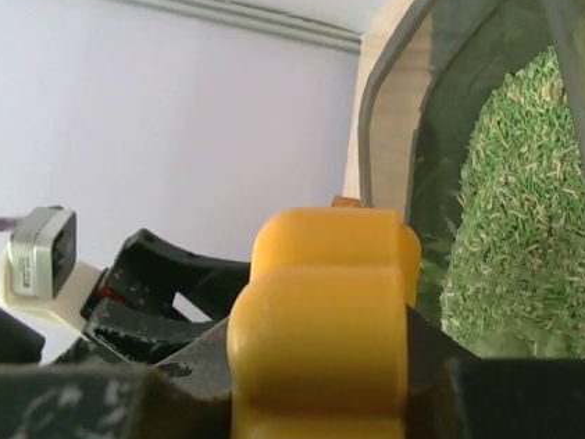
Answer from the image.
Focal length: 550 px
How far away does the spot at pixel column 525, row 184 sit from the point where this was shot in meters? 0.294
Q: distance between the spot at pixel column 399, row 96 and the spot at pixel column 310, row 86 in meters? 0.625
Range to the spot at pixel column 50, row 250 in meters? 0.315
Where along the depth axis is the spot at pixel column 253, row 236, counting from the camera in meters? 0.912
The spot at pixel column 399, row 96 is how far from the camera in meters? 0.355
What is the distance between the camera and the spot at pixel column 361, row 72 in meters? 0.871
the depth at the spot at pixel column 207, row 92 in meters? 0.927
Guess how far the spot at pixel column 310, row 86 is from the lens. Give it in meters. 0.959
